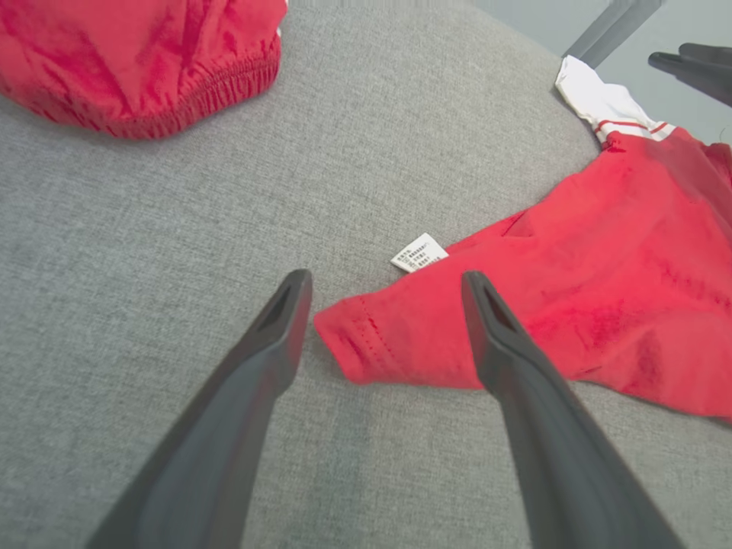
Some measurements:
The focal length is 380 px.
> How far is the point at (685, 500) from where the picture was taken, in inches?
7.3 inches
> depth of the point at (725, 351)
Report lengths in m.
0.199 metres
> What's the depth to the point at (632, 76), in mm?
635 millimetres
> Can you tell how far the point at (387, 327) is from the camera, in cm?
13.3 centimetres
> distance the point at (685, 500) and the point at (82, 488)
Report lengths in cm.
27.0 centimetres
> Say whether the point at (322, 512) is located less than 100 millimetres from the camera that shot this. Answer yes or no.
no
